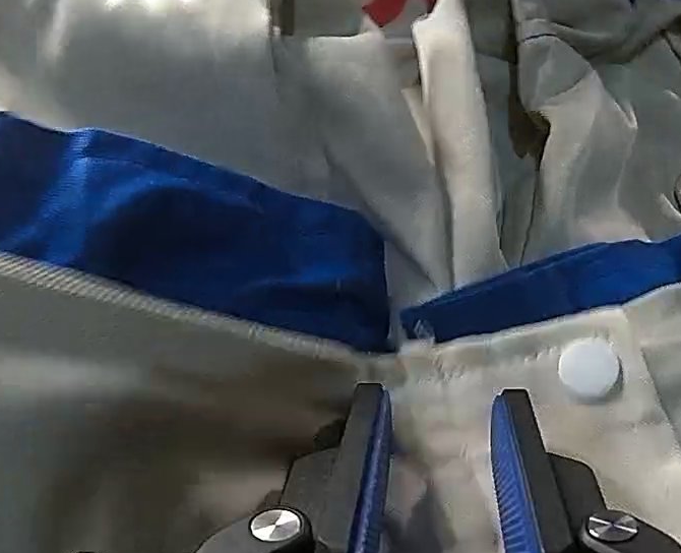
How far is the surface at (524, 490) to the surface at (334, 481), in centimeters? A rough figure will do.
approx. 3 cm
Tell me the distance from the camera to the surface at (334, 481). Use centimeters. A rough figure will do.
approx. 9 cm
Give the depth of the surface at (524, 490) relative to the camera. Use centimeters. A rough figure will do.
approx. 9 cm
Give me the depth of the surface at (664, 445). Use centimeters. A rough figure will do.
approx. 12 cm
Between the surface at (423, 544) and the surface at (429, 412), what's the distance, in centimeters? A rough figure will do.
approx. 3 cm
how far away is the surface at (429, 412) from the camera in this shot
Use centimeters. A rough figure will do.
approx. 12 cm
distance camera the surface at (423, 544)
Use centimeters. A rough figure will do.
approx. 11 cm
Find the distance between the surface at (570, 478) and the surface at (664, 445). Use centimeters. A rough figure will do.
approx. 5 cm
